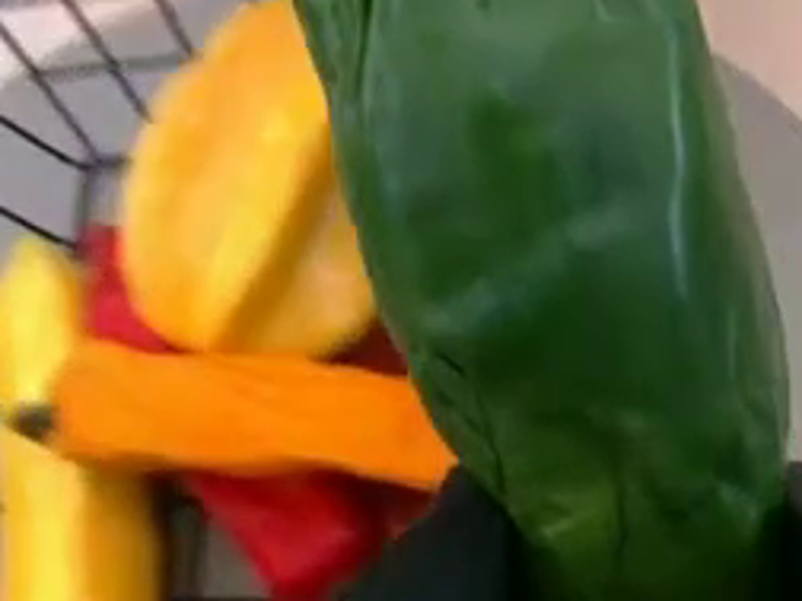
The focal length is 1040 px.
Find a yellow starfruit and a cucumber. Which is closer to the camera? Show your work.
Yellow starfruit: at (249, 182), depth ≈ 24.6 cm
Cucumber: at (552, 310), depth ≈ 8.2 cm
Compare the depths: 8.2 < 24.6
Answer: cucumber
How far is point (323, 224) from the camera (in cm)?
25.0
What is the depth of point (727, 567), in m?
0.090
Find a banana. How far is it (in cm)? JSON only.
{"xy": [62, 564], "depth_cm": 24.8}
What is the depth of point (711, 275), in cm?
8.3
